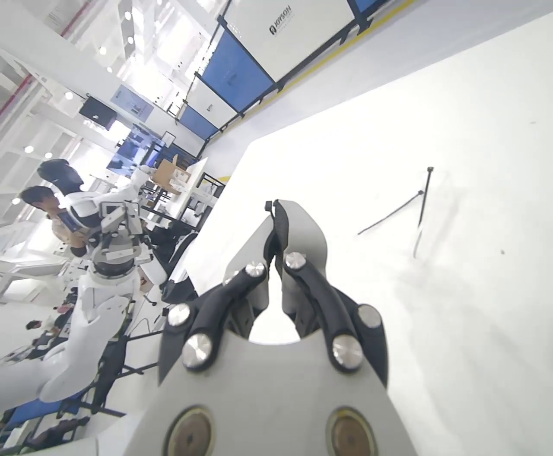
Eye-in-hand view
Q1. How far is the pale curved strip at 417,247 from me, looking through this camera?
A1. About 8.7 in.

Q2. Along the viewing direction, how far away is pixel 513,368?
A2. About 5.5 in.

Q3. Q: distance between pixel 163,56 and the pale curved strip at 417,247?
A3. About 247.3 in.

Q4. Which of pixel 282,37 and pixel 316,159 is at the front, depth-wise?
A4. Pixel 316,159.

